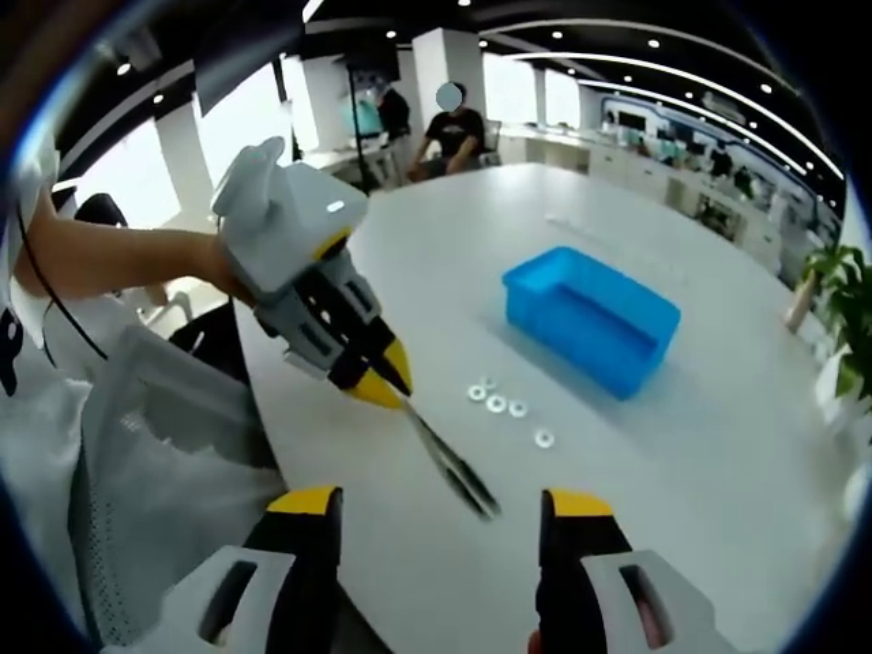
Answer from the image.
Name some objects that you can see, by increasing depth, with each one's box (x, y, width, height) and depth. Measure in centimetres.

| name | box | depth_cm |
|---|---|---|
| white ring | [534, 429, 22, 19] | 21.0 |
| white ring | [486, 395, 22, 19] | 23.7 |
| blue plastic bin | [503, 247, 177, 152] | 28.4 |

